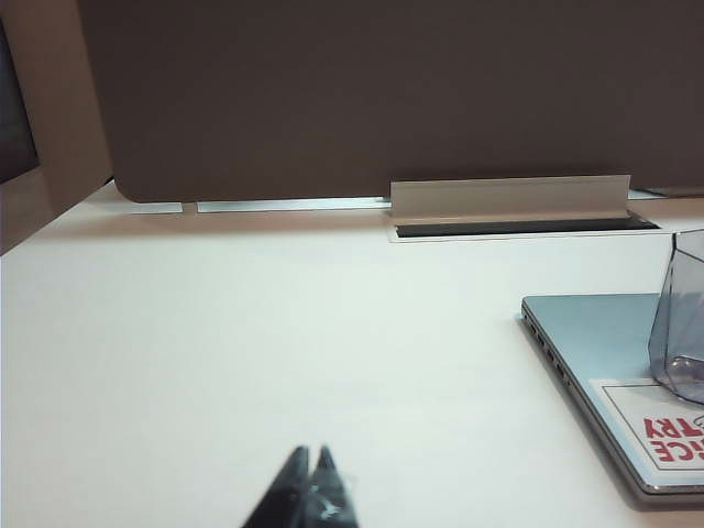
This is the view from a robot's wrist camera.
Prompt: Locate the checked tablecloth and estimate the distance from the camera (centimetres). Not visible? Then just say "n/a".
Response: n/a

